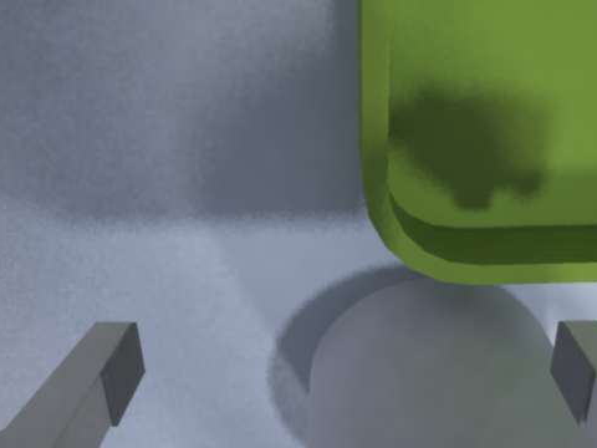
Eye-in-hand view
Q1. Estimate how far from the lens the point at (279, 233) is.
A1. 17.8 cm

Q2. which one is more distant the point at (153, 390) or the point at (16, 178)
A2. The point at (153, 390)

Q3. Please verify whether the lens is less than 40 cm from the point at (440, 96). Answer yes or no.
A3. Yes

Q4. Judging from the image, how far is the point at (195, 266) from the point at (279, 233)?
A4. 3.0 cm

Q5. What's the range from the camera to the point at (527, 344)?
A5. 15.8 cm

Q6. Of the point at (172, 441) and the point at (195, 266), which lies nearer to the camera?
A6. The point at (195, 266)

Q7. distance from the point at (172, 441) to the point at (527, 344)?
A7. 13.9 cm

